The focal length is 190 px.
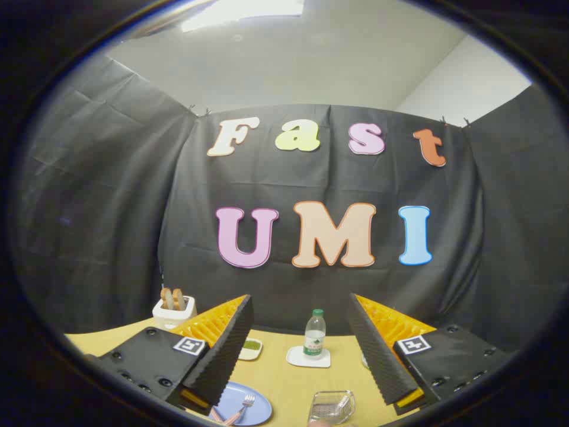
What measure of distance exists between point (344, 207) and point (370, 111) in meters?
0.74

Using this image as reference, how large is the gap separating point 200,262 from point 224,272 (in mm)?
152

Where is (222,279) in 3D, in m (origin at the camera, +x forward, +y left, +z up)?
(0.847, 0.303, -0.352)

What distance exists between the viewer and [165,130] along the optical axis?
1064 mm

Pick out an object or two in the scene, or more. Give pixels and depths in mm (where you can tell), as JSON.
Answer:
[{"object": "coaster", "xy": [301, 360], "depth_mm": 441}, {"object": "table", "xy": [290, 379]}, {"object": "small dish", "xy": [251, 348], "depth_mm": 498}, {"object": "wire cutlery holder", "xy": [332, 407]}, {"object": "bottle", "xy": [315, 334], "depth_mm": 453}, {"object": "pink-handled fork", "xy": [245, 403]}]

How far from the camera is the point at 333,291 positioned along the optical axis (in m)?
0.73

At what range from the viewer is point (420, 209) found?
716 mm

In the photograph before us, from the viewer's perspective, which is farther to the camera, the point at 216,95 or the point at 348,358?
the point at 216,95

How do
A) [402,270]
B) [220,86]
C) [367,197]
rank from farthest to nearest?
[220,86], [367,197], [402,270]

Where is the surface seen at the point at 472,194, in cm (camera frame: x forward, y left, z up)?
(61.0, -90.7, 12.3)

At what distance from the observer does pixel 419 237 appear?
0.68 m

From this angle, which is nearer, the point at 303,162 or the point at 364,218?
the point at 364,218

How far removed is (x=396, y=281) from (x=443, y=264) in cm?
23.2

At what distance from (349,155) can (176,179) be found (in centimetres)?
100.9

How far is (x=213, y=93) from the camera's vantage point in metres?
1.70

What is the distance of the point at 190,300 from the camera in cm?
58.3

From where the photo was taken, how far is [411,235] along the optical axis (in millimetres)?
699

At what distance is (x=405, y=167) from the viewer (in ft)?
2.62
